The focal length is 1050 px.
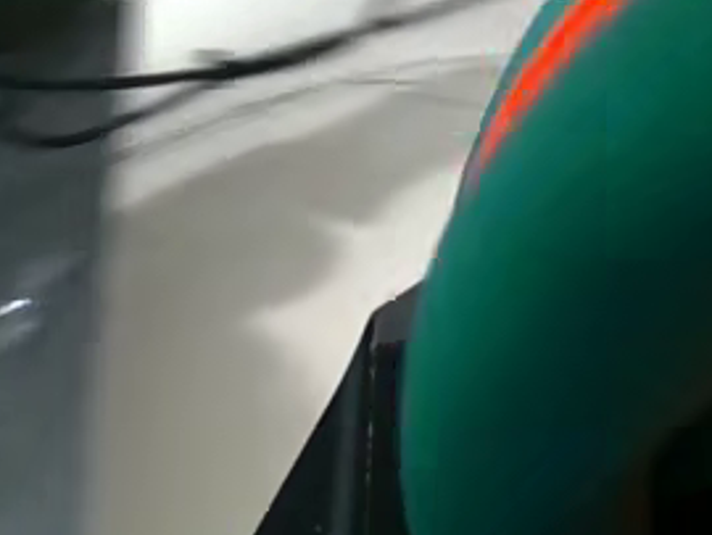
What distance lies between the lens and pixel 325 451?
0.230 feet

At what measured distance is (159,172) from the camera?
449mm

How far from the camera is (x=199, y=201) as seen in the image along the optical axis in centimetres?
43.4

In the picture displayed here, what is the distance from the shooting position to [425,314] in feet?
0.188

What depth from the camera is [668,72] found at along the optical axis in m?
0.050
